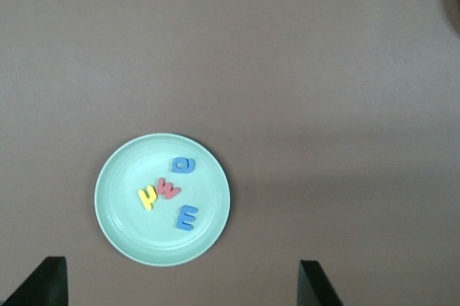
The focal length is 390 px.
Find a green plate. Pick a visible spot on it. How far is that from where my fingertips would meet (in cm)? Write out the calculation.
Where the fingertips would meet: pixel (184, 279), depth ≈ 16.4 cm
Green plate: pixel (168, 232), depth ≈ 60.2 cm
Ahead = object depth - fingertip depth = 60.2 - 16.4 = 43.8 cm
Right of the fingertips ≈ -5.1 cm
Down from the fingertips ≈ 9.3 cm
Distance = √(ahead² + right² + down²) = √(43.8² + (-5.1)² + 9.3²) = 45.1 cm
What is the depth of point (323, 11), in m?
0.60
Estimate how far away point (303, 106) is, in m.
0.60
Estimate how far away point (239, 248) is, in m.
0.61
